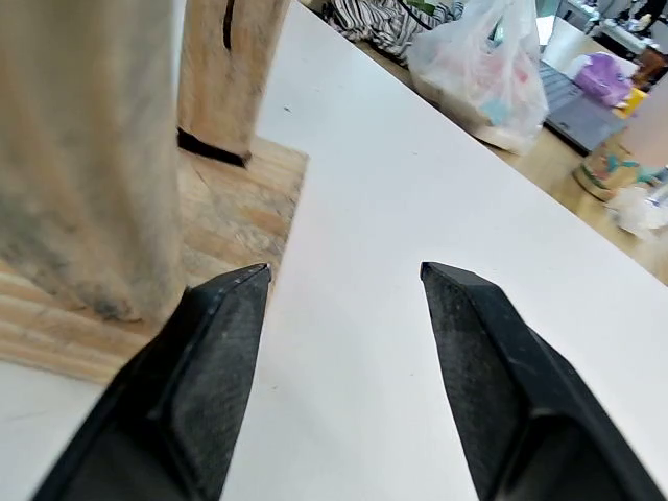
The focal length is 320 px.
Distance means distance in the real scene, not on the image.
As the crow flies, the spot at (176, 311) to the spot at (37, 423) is 91mm.
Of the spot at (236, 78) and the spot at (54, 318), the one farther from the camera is the spot at (236, 78).
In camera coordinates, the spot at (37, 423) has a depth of 106mm.
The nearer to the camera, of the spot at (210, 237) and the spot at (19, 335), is the spot at (19, 335).
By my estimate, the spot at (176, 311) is 68mm from the camera.
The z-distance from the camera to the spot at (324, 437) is 130mm.
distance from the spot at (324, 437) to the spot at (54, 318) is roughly 115mm
